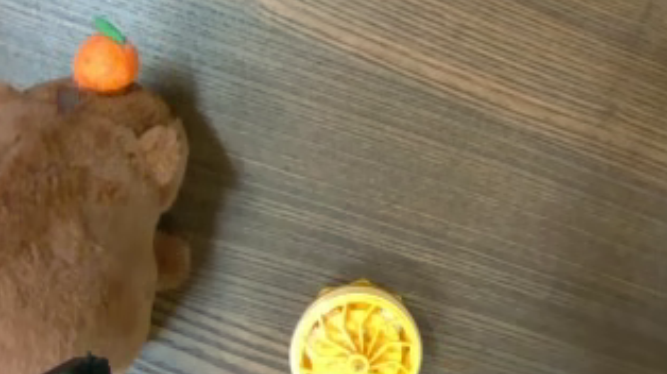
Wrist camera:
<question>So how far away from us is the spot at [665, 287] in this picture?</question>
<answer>Maybe 0.294 meters.</answer>
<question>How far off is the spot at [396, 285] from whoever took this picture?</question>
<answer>Roughly 0.298 meters from the viewpoint.</answer>
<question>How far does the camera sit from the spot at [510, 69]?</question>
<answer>The depth is 0.290 meters.</answer>
